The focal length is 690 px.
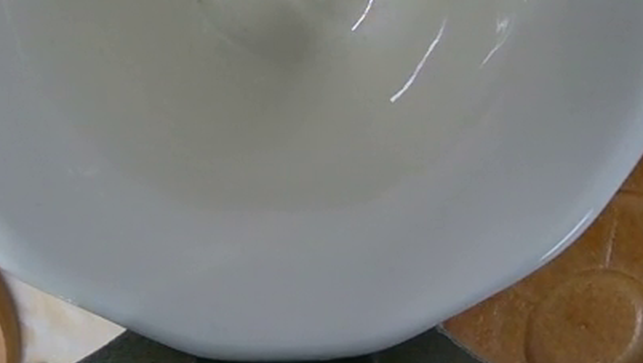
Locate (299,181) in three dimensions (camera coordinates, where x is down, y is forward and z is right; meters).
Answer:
(0.000, 0.087, -0.003)

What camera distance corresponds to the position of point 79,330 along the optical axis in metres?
0.20

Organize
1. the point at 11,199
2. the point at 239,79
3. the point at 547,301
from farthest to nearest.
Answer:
the point at 547,301
the point at 239,79
the point at 11,199

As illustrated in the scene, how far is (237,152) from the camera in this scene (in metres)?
0.09

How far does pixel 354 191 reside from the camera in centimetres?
8.6

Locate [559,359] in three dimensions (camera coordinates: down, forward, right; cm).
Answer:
(5.2, 20.8, 7.0)

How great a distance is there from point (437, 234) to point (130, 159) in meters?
0.04

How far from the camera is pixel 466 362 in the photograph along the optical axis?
0.257ft

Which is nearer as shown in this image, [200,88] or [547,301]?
[200,88]

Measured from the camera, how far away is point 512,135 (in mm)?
83

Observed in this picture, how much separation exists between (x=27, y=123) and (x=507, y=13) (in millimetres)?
58

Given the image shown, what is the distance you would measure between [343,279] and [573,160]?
0.03 metres

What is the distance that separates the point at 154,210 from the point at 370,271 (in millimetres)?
26

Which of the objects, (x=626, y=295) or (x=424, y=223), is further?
(x=626, y=295)

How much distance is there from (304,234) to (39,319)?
0.15 meters

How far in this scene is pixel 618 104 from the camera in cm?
7.8

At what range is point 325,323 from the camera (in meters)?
0.08

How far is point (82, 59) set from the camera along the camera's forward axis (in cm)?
8.3

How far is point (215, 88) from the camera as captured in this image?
0.09 meters

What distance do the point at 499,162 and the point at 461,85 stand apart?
1.2 cm

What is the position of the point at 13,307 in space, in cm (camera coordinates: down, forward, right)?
(3.7, 20.2, -9.0)

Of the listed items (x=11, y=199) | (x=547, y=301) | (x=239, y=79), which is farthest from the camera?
(x=547, y=301)
